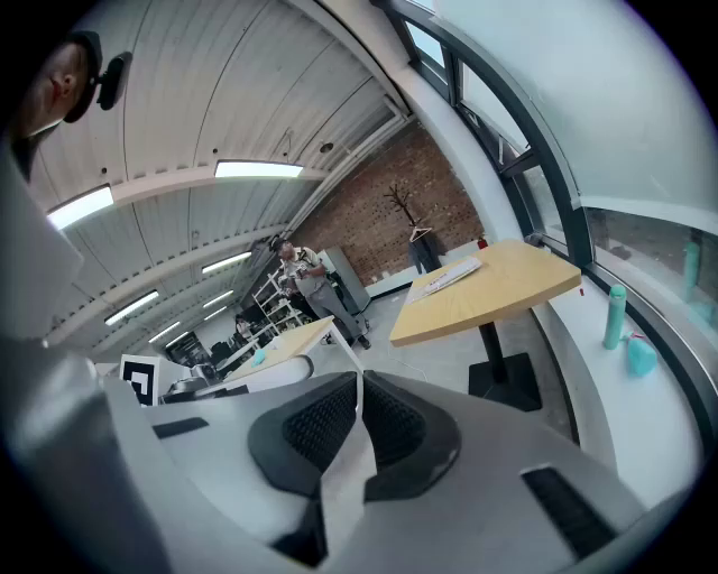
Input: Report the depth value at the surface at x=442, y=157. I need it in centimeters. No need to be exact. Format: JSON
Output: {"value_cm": 210}
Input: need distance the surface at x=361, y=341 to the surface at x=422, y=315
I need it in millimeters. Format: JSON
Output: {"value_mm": 1688}
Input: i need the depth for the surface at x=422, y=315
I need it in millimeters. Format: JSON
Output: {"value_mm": 591}
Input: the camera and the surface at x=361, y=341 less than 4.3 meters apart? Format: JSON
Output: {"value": true}
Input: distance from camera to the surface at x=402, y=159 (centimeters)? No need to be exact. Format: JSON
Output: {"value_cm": 240}
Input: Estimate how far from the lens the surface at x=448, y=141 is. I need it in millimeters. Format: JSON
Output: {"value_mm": 1237}
